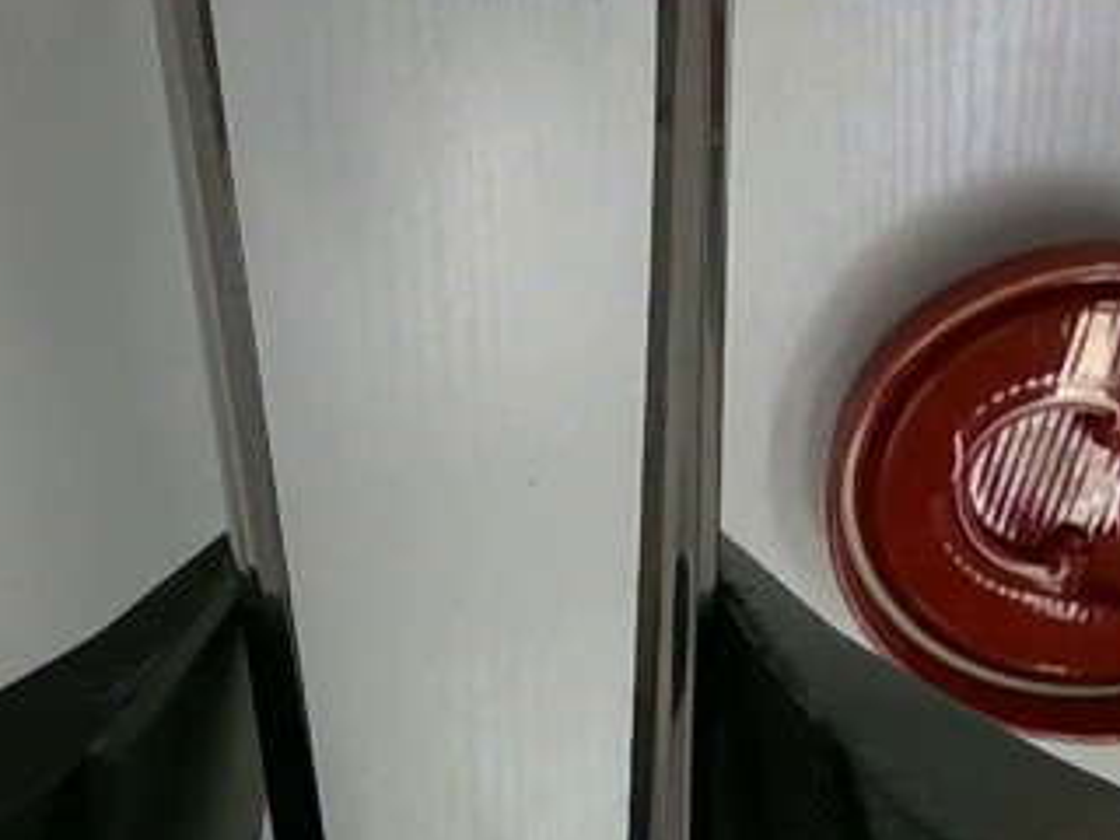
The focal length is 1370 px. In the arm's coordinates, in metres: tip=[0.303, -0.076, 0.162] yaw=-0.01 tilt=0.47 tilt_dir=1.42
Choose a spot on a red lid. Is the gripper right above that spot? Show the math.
Red lid: at (1118, 505)
Spot straight below the gripper: (427, 186)
Gap right in the image ≈ 0.153 m
Gap up in the image ≈ -0.072 m
Image right, in the arm's axes = (cos(yaw), sin(yaw)) = (cos(-0.01), sin(-0.01)) = (1.000, -0.010)
Image up, in the arm's axes = (-sin(yaw), cos(yaw)) = (0.010, 1.000)
Move = gap right × image right + gap up × image up = 0.153 × (1.000, -0.010) + (-0.072) × (0.010, 1.000) = (0.152, -0.074) m
Target = tip + move = (0.303, -0.076) + (0.152, -0.074) = (0.455, -0.150) m
Length of the move = √(0.152² + (-0.074)²) = 0.169 m
Lined up (within 0.02 m)? 0.169 ≥ 0.02, so no
